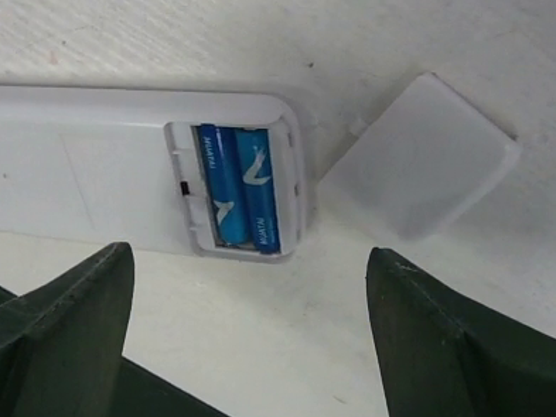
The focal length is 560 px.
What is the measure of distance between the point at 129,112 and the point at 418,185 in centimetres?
8.5

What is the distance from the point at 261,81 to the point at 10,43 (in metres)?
0.080

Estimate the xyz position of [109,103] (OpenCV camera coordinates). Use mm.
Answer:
(-49, -31, 161)

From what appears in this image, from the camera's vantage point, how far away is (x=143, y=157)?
163 mm

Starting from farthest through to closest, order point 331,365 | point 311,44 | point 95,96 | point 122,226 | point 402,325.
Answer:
point 331,365
point 122,226
point 95,96
point 311,44
point 402,325

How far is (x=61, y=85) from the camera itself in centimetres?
17.1

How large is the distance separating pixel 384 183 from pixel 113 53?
3.43 inches

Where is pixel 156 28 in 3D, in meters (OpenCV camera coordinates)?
(-0.033, -0.049, 0.150)

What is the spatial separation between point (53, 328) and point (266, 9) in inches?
3.60

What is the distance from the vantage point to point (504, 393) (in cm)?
7.0

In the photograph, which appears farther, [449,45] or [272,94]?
[272,94]

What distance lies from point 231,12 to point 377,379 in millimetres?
151

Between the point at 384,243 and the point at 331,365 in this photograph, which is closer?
the point at 384,243

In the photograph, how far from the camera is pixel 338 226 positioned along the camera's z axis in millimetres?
178

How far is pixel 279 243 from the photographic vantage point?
172 millimetres

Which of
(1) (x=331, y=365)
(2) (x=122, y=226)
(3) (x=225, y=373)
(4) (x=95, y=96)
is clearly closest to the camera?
(4) (x=95, y=96)

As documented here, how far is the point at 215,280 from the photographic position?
0.689 ft

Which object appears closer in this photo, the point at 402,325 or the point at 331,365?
the point at 402,325

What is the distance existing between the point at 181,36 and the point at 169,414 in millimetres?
205

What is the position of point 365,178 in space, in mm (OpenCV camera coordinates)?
(25, -9, 163)

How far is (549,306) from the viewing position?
176mm

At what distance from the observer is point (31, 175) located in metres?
0.181

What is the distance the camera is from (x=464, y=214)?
6.41 inches
